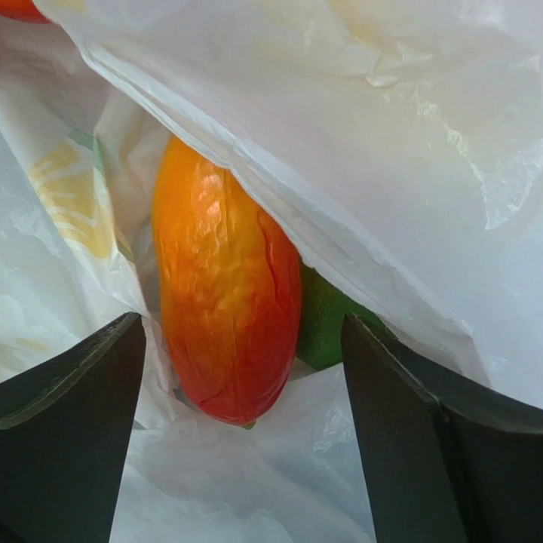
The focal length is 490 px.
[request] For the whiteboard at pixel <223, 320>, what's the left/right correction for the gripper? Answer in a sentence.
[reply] I can't see the whiteboard here.
[request] Where in the image do you see a mango, and how far from the camera (in cm)?
[reply] <222, 271>, 13.7cm
